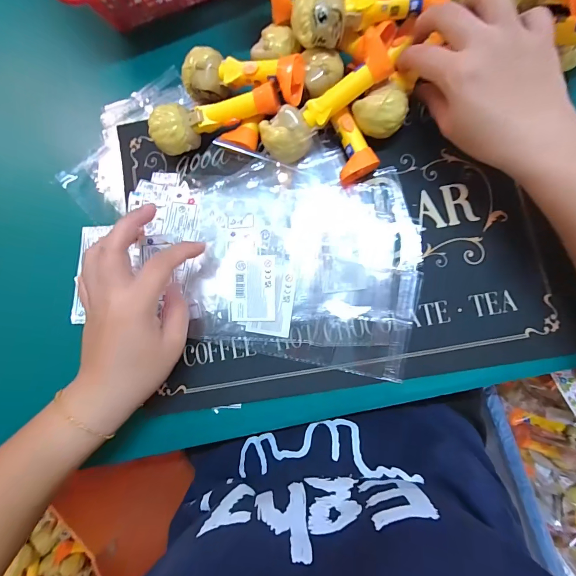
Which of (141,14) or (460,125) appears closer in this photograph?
(460,125)

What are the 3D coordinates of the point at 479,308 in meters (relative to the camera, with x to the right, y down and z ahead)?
(0.167, 0.018, 0.295)

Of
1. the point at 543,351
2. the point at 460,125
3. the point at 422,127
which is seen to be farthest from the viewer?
the point at 422,127

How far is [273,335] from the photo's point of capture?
12.02 inches

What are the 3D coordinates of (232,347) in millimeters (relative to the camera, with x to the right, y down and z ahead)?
(-51, 55, 313)

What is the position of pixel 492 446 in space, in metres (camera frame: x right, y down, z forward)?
(0.357, 0.278, 0.591)

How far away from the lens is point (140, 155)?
354 millimetres

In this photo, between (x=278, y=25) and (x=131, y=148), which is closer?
(x=278, y=25)

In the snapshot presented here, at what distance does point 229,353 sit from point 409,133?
0.272 metres

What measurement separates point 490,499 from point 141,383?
31.2 centimetres

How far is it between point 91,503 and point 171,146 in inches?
20.85

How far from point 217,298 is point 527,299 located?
274 mm

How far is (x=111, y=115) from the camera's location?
14.40 inches

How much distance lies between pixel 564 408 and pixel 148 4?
85.9 cm

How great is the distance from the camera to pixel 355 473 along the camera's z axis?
29.0cm

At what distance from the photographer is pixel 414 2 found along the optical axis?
277 mm

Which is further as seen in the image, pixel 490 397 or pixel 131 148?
pixel 490 397

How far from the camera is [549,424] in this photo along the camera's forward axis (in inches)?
24.57

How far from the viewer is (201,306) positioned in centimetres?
31.8

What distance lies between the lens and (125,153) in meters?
0.356

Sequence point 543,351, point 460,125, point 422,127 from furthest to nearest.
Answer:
point 422,127
point 543,351
point 460,125

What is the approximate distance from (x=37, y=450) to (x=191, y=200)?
24.0cm

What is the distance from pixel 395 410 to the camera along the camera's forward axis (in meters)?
0.358
